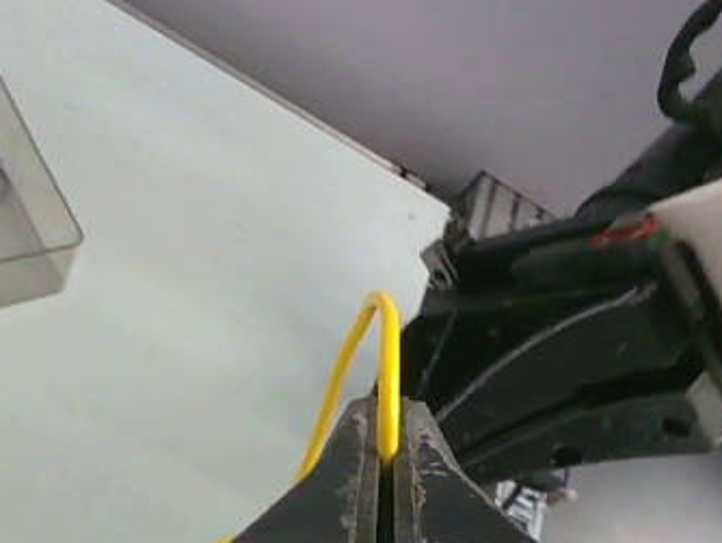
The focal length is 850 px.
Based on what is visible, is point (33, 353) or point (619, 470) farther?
point (619, 470)

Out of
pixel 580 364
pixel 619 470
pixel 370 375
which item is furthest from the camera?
pixel 619 470

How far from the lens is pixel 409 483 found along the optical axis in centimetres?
10.1

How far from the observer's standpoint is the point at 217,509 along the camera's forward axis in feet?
1.86

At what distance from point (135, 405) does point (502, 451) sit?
0.40m

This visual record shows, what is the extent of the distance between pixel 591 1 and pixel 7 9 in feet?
1.66

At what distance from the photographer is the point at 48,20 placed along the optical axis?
75.8cm

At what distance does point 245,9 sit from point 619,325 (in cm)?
71.7

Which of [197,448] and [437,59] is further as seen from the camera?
[437,59]

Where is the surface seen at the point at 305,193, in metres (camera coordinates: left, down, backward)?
(0.050, -0.071, -0.781)

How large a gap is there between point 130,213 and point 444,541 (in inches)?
24.75

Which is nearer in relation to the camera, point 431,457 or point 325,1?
point 431,457

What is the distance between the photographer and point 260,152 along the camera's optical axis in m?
0.78

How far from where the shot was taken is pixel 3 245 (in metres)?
0.61

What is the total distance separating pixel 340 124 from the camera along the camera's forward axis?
0.92 metres

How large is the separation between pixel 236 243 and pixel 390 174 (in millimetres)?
209

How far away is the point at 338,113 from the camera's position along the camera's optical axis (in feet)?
2.97

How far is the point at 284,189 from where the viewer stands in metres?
0.77

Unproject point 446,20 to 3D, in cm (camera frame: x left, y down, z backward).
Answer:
(-8.1, -23.4, -79.9)

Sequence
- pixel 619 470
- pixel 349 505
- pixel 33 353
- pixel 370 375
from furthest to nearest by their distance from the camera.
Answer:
pixel 619 470, pixel 370 375, pixel 33 353, pixel 349 505

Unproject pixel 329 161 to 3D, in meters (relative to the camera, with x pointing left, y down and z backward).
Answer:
(0.029, -0.105, -0.821)

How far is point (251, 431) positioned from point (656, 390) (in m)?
0.43

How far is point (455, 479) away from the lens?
4.05 inches
